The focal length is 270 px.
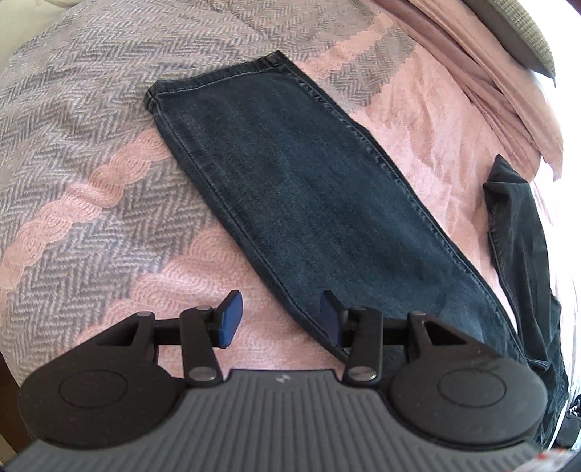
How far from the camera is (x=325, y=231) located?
20.5 centimetres

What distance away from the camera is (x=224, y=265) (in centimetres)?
17.7

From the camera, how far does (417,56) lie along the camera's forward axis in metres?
0.358

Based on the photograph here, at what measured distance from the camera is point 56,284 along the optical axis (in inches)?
5.09

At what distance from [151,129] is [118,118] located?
0.034m

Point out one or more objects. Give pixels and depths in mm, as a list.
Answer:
- herringbone bedspread (84, 153): 163 mm

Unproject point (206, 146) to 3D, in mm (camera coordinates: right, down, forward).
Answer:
(-61, -69, 190)

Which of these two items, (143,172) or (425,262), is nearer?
(143,172)

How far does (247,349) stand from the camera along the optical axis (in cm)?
16.6

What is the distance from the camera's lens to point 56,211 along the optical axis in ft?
0.470

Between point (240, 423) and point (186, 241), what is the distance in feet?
0.470

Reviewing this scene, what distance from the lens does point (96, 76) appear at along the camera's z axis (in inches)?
6.81

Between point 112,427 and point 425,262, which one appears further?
point 425,262

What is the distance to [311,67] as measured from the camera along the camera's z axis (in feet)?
0.880

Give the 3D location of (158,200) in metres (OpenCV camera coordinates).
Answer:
(-0.090, -0.026, 0.174)

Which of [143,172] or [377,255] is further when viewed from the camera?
[377,255]

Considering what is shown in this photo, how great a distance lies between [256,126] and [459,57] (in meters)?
0.535

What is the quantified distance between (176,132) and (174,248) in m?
0.090
